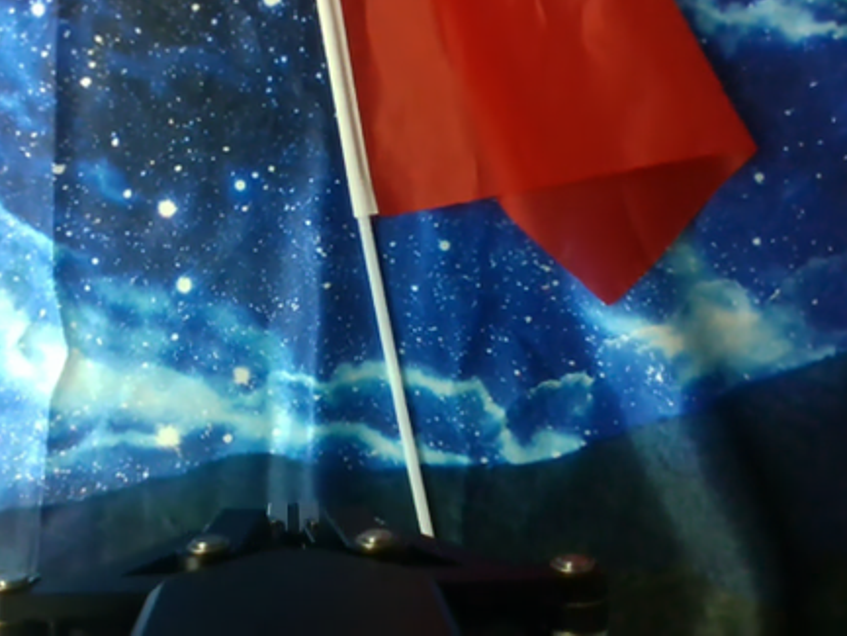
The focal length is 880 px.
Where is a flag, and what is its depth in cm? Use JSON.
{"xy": [544, 104], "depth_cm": 39.9}
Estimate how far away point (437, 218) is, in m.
0.416
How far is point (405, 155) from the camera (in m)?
0.414
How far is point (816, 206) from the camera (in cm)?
39.9
